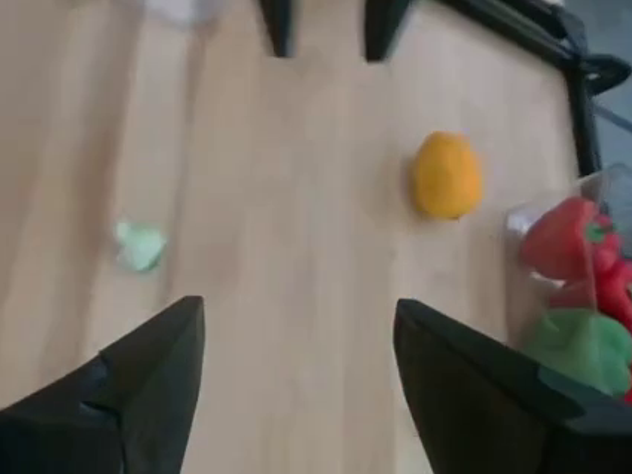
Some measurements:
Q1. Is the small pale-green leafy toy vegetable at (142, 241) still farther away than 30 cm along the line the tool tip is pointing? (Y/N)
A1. N

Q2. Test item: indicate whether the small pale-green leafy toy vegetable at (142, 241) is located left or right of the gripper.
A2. left

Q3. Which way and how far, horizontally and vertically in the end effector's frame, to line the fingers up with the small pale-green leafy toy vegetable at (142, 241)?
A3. left 8.8 cm, down 6.0 cm

